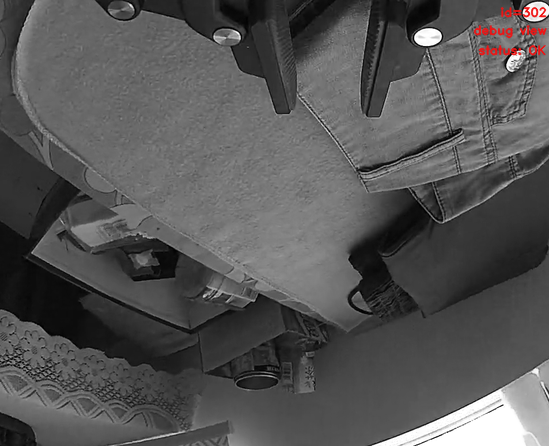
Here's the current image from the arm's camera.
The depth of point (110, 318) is 70.3 cm.
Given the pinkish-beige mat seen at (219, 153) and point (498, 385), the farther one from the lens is point (498, 385).
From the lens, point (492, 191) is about 27.6 cm away.
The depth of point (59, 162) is 23.4 cm.
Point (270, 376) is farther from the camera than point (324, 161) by 26.1 cm.
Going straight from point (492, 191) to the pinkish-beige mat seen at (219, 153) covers 23.8 cm.
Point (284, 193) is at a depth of 29.3 cm.
